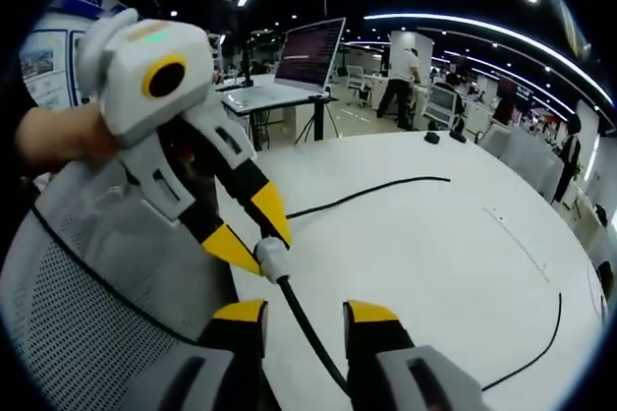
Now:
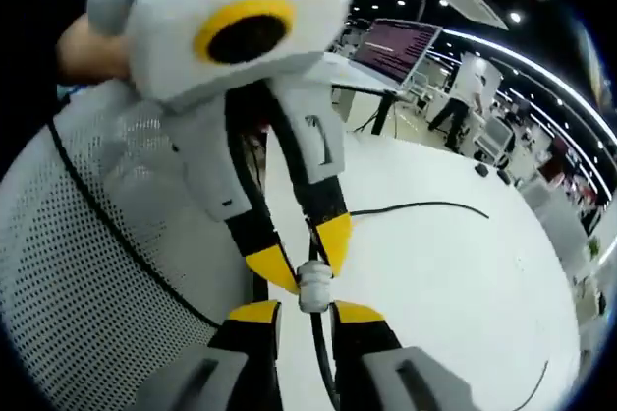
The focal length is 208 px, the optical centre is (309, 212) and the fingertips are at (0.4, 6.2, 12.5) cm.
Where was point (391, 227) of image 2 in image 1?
[351, 216]
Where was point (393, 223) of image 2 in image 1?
[352, 212]
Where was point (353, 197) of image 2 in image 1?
[302, 201]
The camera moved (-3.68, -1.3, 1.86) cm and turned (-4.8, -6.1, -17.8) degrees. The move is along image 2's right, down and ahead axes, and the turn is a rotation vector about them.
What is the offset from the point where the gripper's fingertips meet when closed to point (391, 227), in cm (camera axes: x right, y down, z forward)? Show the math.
Same point in image 1: (351, 216)
Lens distortion: too large to triangulate
Estimated depth: about 32.1 cm
Right of the camera: about 13.4 cm
Down from the camera: about 2.5 cm
Offset = (right, down, depth) - fingertips = (13.4, 2.5, 32.1) - (0.4, 6.2, 12.5) = (13.0, -3.7, 19.6) cm
Between the fingers? no
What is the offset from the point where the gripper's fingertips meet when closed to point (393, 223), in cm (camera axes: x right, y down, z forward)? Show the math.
Same point in image 1: (352, 212)
Lens distortion: too large to triangulate
Estimated depth: about 32.8 cm
Right of the camera: about 14.1 cm
Down from the camera: about 1.9 cm
Offset = (right, down, depth) - fingertips = (14.1, 1.9, 32.8) - (0.4, 6.2, 12.5) = (13.7, -4.3, 20.3) cm
Between the fingers? no
